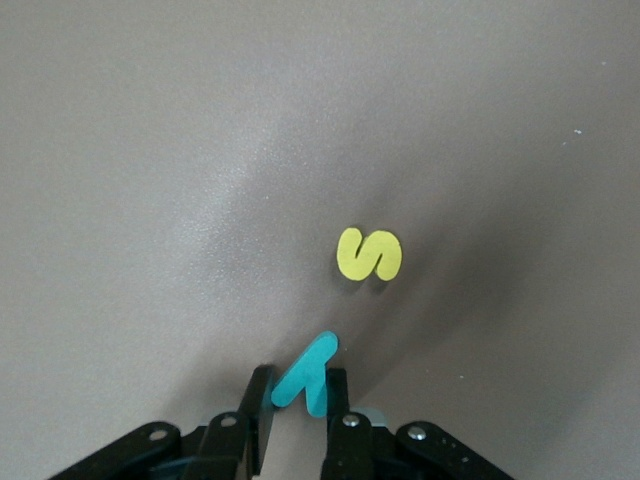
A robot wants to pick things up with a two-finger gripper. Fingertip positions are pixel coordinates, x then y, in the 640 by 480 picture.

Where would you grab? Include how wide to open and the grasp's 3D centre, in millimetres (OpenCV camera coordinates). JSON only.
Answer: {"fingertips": [[310, 253], [425, 257]], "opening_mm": 45, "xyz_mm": [17, 4, 151]}

